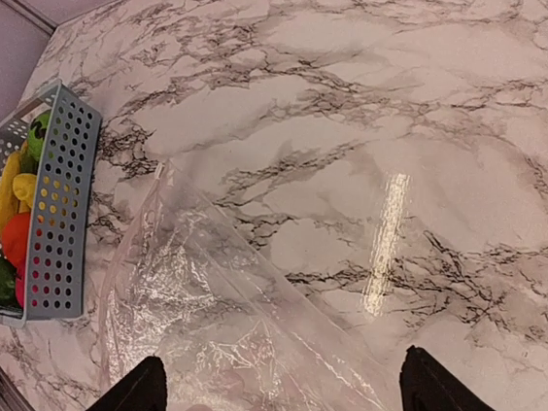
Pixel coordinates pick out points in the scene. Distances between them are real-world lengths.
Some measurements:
Prompt: What distance is there between the point at 394,407 and the point at 275,331? No need to be exact.
Response: About 110 millimeters.

Prompt: i need the depth for the point at 365,404
No need to be exact.
Response: About 211 millimeters.

Prompt: Estimate the camera's range to the point at 239,238. No need to be exact.
Response: About 283 millimeters.

Prompt: Compute the depth of the point at 394,407 in camera coordinates. No need to be exact.
Response: About 203 millimeters.

Prompt: How far off is the point at 275,331 from whoever took this picture? No need to be exact.
Response: About 251 millimeters.

